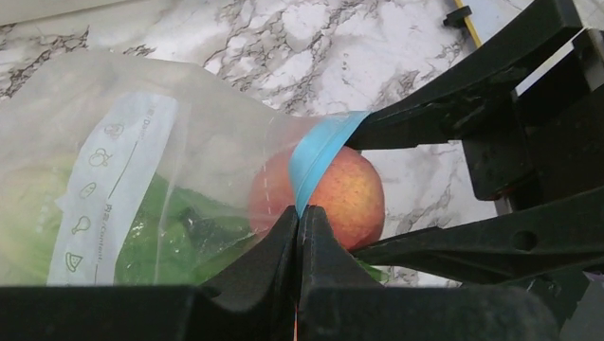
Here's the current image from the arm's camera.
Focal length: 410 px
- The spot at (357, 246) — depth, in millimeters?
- 195 mm.
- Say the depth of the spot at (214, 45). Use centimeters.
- Roughly 41.4 cm.
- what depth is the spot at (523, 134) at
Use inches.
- I'd say 7.4 in.
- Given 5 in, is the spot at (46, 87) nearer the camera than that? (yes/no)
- No
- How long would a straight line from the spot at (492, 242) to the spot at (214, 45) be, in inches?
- approx 13.4 in
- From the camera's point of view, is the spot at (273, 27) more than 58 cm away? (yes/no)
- No
